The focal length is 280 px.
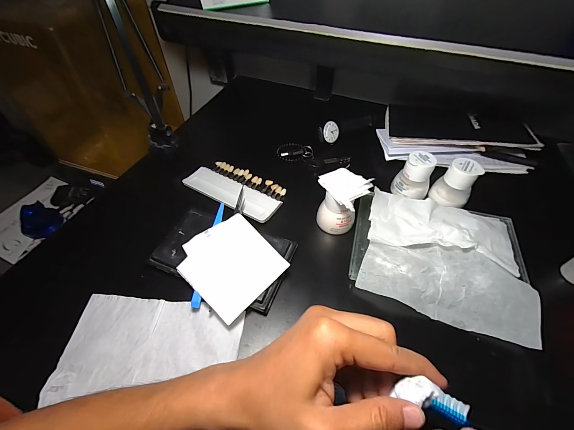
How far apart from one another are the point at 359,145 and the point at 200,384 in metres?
0.445

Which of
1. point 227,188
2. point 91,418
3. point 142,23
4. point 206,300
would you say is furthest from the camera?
point 142,23

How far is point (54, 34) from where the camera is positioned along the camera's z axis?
0.390m

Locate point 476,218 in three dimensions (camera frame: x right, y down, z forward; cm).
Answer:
(24.1, 0.5, 36.4)

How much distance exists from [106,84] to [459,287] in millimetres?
612

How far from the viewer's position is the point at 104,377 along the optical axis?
0.824ft

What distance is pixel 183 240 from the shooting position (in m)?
0.333

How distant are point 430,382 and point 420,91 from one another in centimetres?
55.0

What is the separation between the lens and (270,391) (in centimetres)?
16.8

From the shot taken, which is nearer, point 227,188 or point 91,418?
point 91,418

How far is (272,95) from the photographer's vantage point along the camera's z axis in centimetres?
72.7

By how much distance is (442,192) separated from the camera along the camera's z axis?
41.1 cm

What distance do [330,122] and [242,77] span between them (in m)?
0.311

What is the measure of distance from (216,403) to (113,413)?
70 mm

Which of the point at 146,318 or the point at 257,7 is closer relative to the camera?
the point at 146,318

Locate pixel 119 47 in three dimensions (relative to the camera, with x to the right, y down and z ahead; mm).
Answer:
(-218, -217, 366)

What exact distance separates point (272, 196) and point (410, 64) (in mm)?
389

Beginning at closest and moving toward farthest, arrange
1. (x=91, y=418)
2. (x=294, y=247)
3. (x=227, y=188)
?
(x=91, y=418) → (x=294, y=247) → (x=227, y=188)

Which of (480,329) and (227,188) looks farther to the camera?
(227,188)

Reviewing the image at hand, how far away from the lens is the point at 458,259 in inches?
13.18

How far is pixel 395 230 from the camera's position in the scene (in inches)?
14.25

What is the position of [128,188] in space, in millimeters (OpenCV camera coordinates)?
(-284, -47, 497)

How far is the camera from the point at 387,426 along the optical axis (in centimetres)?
16.0
